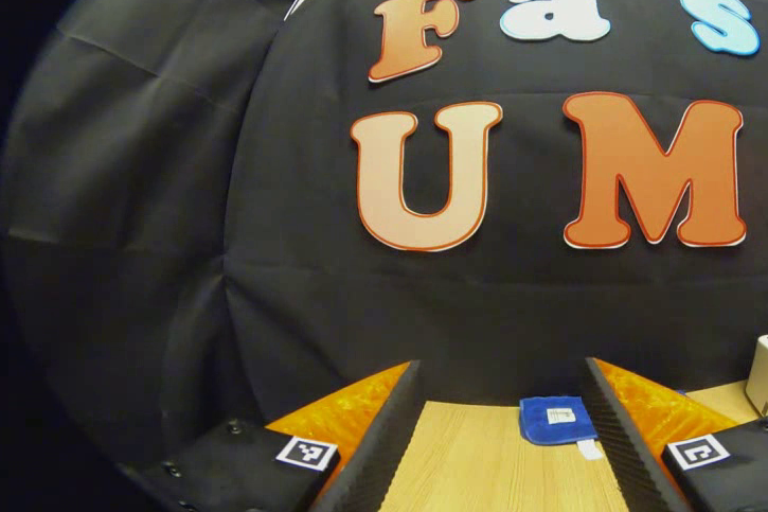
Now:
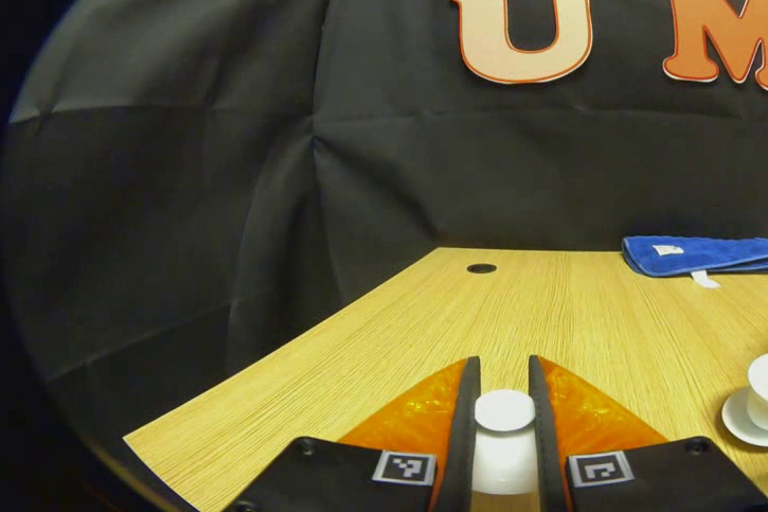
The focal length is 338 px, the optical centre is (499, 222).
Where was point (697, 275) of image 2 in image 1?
[583, 443]
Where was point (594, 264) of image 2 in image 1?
[486, 422]
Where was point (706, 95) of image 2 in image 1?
[613, 262]
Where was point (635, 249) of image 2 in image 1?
[527, 413]
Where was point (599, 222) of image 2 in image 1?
[493, 383]
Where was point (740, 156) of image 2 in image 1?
[652, 318]
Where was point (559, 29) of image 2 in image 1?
[453, 187]
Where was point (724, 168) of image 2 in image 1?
[630, 332]
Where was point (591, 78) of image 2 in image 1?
[484, 249]
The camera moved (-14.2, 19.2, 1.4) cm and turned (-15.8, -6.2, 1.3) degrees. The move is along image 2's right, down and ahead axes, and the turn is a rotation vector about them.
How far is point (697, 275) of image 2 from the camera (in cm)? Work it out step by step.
Same point in image 1: (583, 443)
Lens distortion: too large to triangulate
Depth by eye ≈ 52.6 cm
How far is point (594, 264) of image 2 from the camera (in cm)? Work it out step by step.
Same point in image 1: (486, 422)
Lens distortion: too large to triangulate
Depth by eye ≈ 65.2 cm
